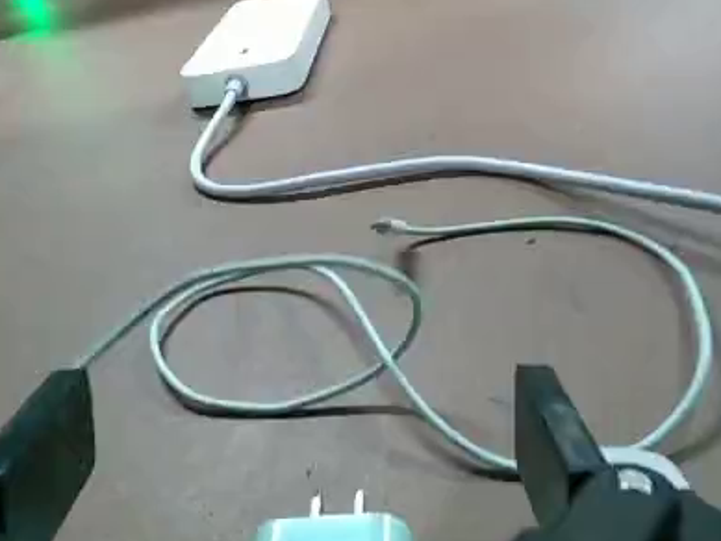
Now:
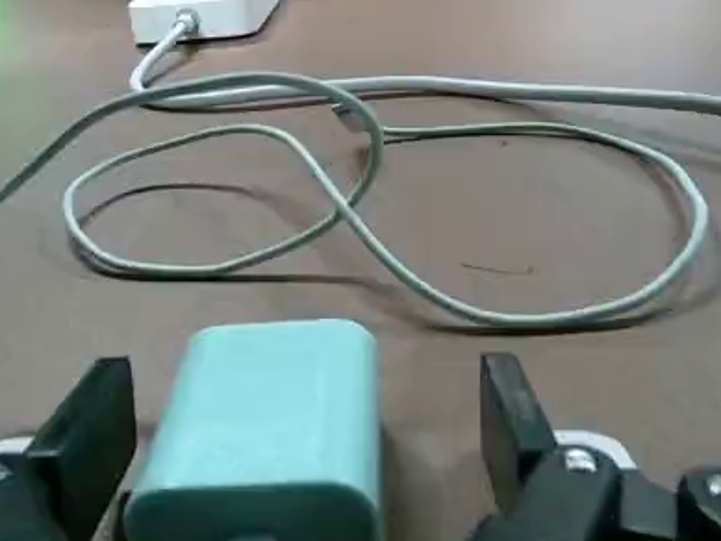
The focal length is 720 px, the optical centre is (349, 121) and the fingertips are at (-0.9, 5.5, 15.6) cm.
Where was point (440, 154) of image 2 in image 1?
[474, 254]
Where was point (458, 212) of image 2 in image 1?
[491, 332]
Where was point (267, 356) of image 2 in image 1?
out of view
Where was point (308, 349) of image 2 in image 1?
out of view
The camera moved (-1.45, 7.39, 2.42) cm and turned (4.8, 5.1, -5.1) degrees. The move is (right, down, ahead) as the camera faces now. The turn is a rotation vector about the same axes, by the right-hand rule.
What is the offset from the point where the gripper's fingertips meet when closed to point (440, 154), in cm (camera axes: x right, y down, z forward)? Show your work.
Same point in image 1: (474, 254)
Lens distortion: small
Corrected for the turn = (474, 254) rotated by (-4.8, -5.1, 5.1) degrees = (396, 324)
Disparity in y = 324 - 154 = 170 px
Pixels from centre = 324 - 121 = 203 px
Depth = (focal length × move down - pixels from centre × move ahead) / disparity = (720 × 7.39 - 203 × 2.42) / 170 = (5320.8 - 491.26) / 170 = 4829.54 / 170 = 28.4 cm
Right of the camera = (x - centre x) × depth / focal length = (440 - 349) × 28.4 / 720 = 3.6 cm
Down from the camera = (y - centre y) × depth / focal length = (154 - 121) × 28.4 / 720 = 1.3 cm
From the fingertips = (right, down, depth) - fingertips = (3.6, 1.3, 28.4) - (-0.9, 5.5, 15.6) = (4.5, -4.2, 12.8) cm
Between the fingers? no
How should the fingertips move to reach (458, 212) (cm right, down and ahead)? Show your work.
Same point in image 1: (491, 332)
Lens distortion: small
Corrected for the turn = (491, 332) rotated by (-4.8, -5.1, 5.1) degrees = (406, 405)
Disparity in y = 405 - 212 = 193 px
Pixels from centre = 405 - 121 = 284 px
Depth = (focal length × move down - pixels from centre × move ahead) / disparity = (720 × 7.39 - 284 × 2.42) / 193 = (5320.8 - 687.28) / 193 = 4633.52 / 193 = 24.0 cm
Right of the camera = (x - centre x) × depth / focal length = (458 - 349) × 24.0 / 720 = 3.6 cm
Down from the camera = (y - centre y) × depth / focal length = (212 - 121) × 24.0 / 720 = 3.0 cm
From the fingertips = (right, down, depth) - fingertips = (3.6, 3.0, 24.0) - (-0.9, 5.5, 15.6) = (4.5, -2.5, 8.4) cm
Between the fingers? no
